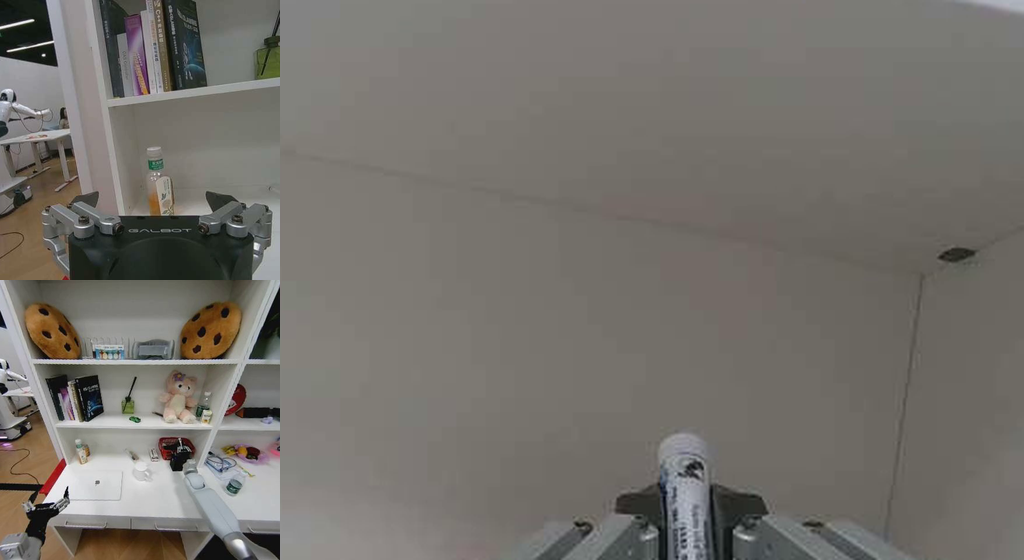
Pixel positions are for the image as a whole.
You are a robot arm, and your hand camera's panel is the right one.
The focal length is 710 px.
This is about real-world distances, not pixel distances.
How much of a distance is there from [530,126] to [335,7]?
0.290 ft

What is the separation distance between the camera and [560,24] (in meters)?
0.23

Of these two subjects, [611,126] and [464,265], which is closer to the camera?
[611,126]

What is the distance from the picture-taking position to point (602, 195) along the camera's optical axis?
1.243 ft

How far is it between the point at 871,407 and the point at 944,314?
0.218 ft

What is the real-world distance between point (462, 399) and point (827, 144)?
233mm

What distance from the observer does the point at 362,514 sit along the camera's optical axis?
1.208ft

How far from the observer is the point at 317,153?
0.40 m

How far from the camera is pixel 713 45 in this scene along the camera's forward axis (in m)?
0.22

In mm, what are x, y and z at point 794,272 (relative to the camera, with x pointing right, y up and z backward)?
(81, 4, -411)

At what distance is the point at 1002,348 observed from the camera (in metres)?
0.31

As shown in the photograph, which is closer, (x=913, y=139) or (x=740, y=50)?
(x=740, y=50)

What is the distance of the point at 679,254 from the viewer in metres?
0.41

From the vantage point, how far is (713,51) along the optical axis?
22.8cm

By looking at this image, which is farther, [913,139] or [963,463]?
[963,463]

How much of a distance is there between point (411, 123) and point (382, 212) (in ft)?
0.30

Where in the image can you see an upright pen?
[684,487]

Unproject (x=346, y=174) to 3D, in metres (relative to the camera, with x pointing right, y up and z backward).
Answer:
(-0.172, 0.059, -0.405)
